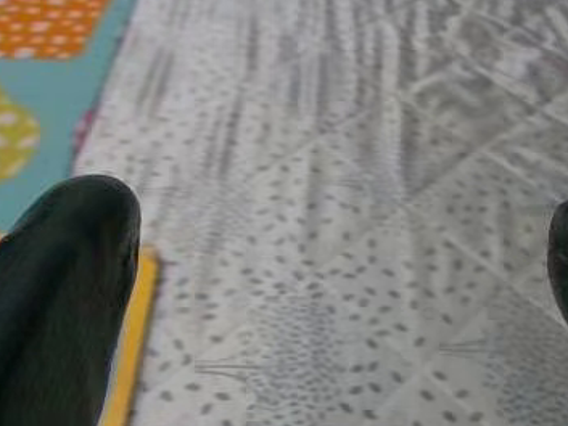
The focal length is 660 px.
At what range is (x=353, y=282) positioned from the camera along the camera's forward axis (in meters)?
0.459

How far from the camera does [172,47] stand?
626 mm

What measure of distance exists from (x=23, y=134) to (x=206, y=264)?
20.2cm

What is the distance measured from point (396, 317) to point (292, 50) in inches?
12.01

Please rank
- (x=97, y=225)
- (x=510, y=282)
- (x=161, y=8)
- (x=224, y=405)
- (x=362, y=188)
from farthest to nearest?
(x=161, y=8)
(x=362, y=188)
(x=510, y=282)
(x=224, y=405)
(x=97, y=225)

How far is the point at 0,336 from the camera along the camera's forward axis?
64 millimetres

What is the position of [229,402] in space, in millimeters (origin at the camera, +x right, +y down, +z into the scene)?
(-32, 114, 399)

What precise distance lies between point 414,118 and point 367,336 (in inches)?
8.96

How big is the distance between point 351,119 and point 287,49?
0.382 ft

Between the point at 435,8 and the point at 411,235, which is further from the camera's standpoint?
the point at 435,8

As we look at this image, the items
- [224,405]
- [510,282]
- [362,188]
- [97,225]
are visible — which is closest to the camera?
[97,225]

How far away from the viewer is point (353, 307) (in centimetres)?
44.6

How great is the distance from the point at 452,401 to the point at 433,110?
27.8 cm

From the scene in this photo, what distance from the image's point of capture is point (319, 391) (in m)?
0.407

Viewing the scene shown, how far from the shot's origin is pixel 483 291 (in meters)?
0.459

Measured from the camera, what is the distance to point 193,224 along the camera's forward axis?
1.594 feet

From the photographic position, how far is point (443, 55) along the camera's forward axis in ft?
2.106

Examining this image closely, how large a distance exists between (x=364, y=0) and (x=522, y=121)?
0.228 metres

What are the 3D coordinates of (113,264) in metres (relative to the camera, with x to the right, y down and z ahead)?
(-0.023, 0.007, 0.090)

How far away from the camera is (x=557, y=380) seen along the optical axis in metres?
0.419

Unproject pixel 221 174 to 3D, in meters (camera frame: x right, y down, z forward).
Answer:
(-0.049, -0.030, 0.520)

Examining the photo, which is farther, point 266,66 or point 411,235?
point 266,66

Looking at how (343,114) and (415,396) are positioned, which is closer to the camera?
(415,396)
